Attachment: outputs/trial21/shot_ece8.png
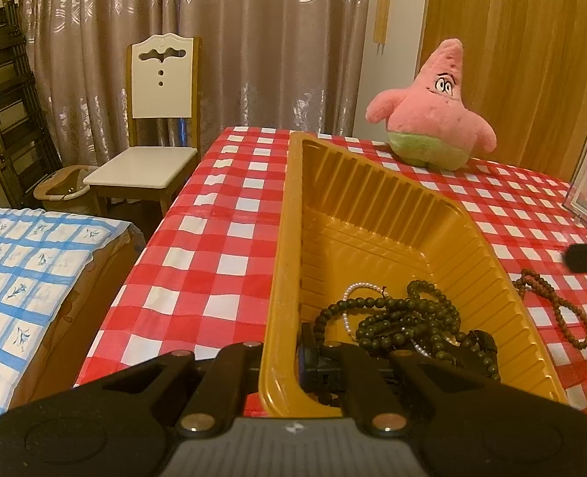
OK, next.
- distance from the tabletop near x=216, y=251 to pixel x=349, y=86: 124.1 centimetres.
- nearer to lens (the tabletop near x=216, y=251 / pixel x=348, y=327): Pixel x=348, y=327.
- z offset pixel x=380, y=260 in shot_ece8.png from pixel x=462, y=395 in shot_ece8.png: 24.7 centimetres.
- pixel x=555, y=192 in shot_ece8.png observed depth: 54.8 centimetres.
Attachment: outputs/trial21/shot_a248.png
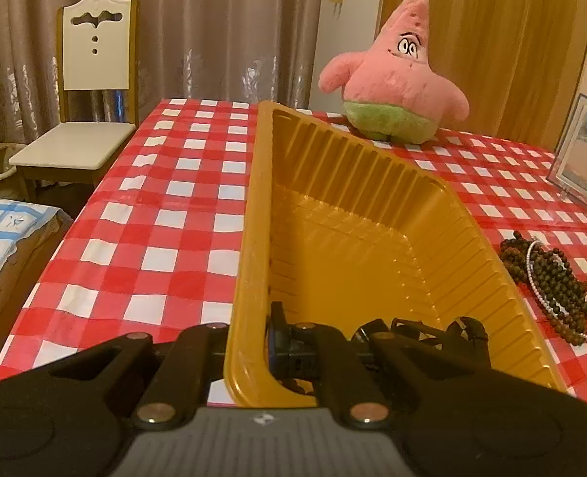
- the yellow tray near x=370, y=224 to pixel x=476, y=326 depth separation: 13.7 centimetres.
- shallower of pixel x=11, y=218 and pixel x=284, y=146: Pixel x=284, y=146.
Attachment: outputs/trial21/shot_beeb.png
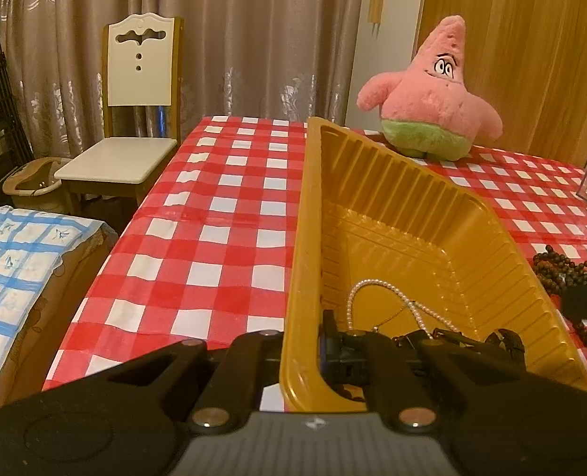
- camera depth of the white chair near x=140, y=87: 128.2 centimetres.
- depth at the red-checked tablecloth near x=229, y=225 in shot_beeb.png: 35.3 centimetres.
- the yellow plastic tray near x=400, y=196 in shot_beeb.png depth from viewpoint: 33.2 centimetres.
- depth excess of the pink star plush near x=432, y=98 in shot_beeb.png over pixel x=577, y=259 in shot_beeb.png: 11.5 centimetres.
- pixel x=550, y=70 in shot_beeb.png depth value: 50.9 centimetres.
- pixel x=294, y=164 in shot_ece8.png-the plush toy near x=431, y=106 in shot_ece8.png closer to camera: Pixel x=294, y=164 in shot_ece8.png.
